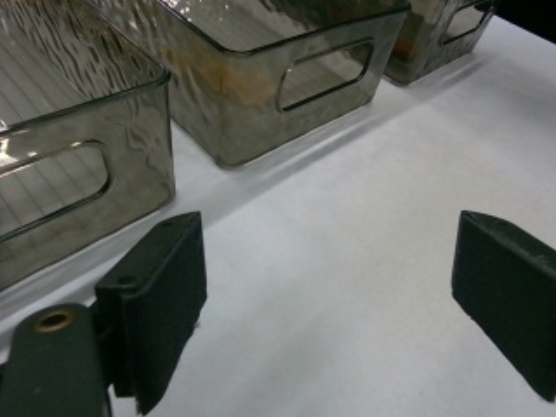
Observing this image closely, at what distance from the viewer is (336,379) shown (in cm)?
16.0

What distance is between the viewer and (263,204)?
21.8 centimetres

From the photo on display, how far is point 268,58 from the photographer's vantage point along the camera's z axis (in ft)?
0.606

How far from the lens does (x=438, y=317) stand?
185 millimetres

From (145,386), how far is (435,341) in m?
0.149

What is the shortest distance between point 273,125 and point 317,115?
0.042 m

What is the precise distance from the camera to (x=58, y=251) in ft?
0.562

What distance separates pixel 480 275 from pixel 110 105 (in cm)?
13.3

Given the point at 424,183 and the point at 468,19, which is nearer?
the point at 424,183

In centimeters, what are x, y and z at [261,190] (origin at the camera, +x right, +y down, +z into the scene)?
(-0.9, -1.1, 22.5)

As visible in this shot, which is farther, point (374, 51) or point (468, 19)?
point (468, 19)

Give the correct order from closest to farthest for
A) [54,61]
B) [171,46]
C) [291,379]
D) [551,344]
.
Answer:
1. [551,344]
2. [291,379]
3. [171,46]
4. [54,61]

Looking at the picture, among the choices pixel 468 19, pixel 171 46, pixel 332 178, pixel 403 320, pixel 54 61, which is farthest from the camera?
pixel 468 19

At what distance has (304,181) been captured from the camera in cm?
23.4

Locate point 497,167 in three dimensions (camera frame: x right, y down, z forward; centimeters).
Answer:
(16.5, -3.1, 27.2)

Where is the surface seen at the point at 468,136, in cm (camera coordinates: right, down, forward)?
(15.3, -5.8, 29.3)

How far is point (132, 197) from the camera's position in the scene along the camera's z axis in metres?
0.183

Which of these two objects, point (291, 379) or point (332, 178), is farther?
point (332, 178)

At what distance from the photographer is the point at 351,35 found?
22.0 cm

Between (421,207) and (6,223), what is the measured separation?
0.737ft

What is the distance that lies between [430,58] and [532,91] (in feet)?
0.422

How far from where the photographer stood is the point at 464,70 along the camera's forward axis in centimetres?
36.5

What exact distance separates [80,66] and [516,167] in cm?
30.7
